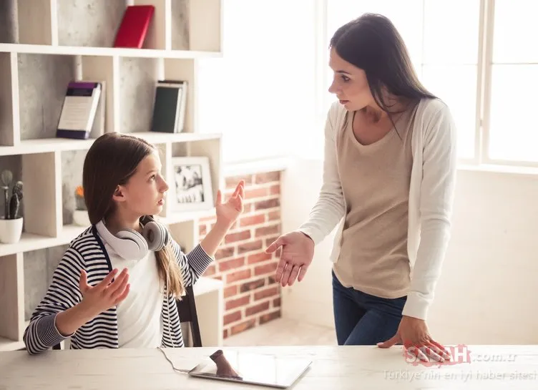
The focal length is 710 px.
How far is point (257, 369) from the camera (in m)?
1.64
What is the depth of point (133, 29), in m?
3.20
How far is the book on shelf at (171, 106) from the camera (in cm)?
335.4
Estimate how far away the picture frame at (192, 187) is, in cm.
344.1
